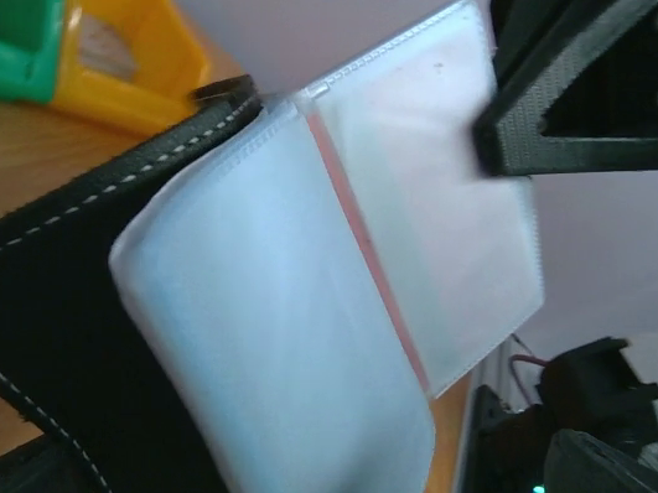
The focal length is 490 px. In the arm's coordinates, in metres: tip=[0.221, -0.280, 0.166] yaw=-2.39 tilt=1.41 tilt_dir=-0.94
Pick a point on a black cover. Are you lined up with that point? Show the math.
Black cover: at (20, 301)
Going straight down, the gripper lands at: (319, 457)
Gap right in the picture ≈ -0.059 m
Gap up in the picture ≈ 0.001 m
Picture right, in the arm's axes = (cos(yaw), sin(yaw)) = (cos(-2.39), sin(-2.39)) = (-0.731, -0.683)
Picture up, in the arm's axes = (-sin(yaw), cos(yaw)) = (0.683, -0.731)
Move = gap right × picture right + gap up × picture up = -0.059 × (-0.731, -0.683) + 0.001 × (0.683, -0.731) = (0.044, 0.040) m
Goal = tip + move = (0.221, -0.280) + (0.044, 0.040) = (0.265, -0.240) m
Length of the move = √(0.044² + 0.040²) = 0.059 m
Lined up (within 0.02 m)? 0.059 ≥ 0.02, so no
